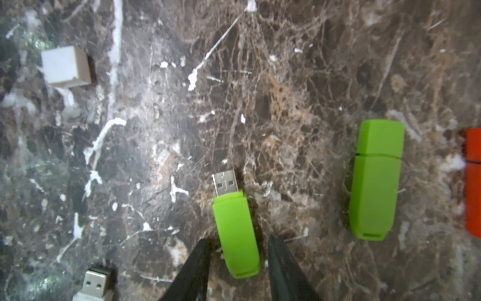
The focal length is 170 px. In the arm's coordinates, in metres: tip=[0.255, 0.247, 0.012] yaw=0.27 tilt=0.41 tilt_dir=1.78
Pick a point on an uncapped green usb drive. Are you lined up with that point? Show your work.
Uncapped green usb drive: pixel (235, 227)
Going straight down, the gripper lands at: (241, 245)
Error right in the image ~ -0.004 m
Error up in the image ~ 0.012 m
Image right, in the arm's axes = (cos(yaw), sin(yaw)) = (cos(0.27), sin(0.27)) = (0.964, 0.267)
Image up, in the arm's axes = (-sin(yaw), cos(yaw)) = (-0.267, 0.964)
Move = error right * image right + error up * image up = -0.004 * (0.964, 0.267) + 0.012 * (-0.267, 0.964) = (-0.007, 0.011) m
Target = tip + move = (0.255, 0.247) + (-0.007, 0.011) = (0.248, 0.258) m
Distance to move = sqrt((-0.007)**2 + 0.011**2) = 0.013 m
Lined up (within 0.02 m)? 0.013 < 0.02, so yes
